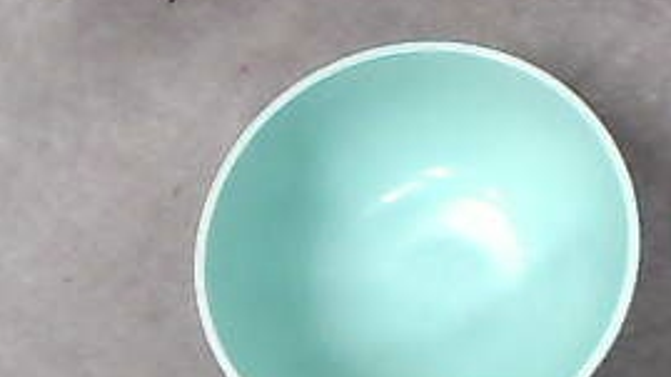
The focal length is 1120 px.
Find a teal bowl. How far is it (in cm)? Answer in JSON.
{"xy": [417, 258], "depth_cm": 35.1}
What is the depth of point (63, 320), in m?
0.391
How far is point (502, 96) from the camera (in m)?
0.318
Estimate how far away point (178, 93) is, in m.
0.403
